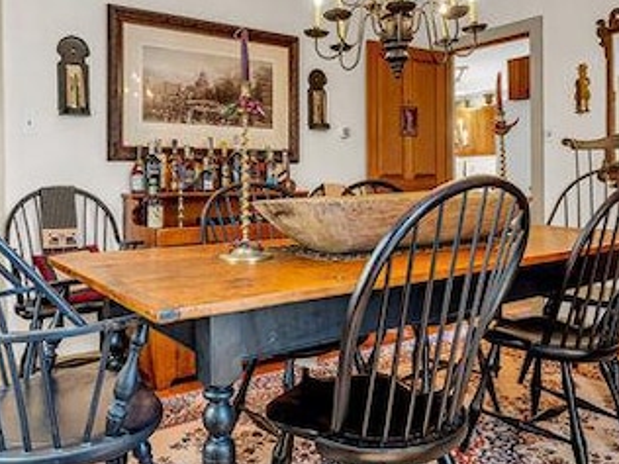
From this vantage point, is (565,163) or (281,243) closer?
(281,243)

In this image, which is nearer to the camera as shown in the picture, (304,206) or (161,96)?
(304,206)

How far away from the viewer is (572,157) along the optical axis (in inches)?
167

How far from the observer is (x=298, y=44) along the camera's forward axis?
170 inches

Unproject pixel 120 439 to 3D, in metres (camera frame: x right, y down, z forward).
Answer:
(-0.39, 0.42, 1.32)

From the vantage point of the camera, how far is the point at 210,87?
3911 mm

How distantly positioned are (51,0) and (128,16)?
42 cm

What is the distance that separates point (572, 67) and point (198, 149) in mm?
2599

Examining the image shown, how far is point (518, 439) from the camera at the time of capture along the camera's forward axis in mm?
2422

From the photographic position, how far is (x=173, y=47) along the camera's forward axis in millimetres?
3756

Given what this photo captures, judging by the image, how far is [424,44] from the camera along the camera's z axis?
5.15 meters

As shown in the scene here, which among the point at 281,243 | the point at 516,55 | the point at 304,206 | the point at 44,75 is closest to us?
the point at 304,206

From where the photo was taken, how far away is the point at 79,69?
3436 millimetres

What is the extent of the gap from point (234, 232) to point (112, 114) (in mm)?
1048

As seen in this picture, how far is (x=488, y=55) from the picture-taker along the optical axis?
6.14 meters

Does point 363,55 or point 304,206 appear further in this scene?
point 363,55

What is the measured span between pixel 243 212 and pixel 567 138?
312 centimetres

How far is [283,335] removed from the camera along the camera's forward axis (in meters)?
1.45

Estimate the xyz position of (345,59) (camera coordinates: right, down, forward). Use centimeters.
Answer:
(28, -133, 464)

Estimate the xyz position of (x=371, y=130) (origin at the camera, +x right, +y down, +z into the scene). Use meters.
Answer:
(0.47, -0.80, 4.71)

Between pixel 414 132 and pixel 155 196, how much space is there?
231cm

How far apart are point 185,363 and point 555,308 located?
183cm

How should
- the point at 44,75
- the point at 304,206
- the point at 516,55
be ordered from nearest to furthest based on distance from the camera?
the point at 304,206 → the point at 44,75 → the point at 516,55
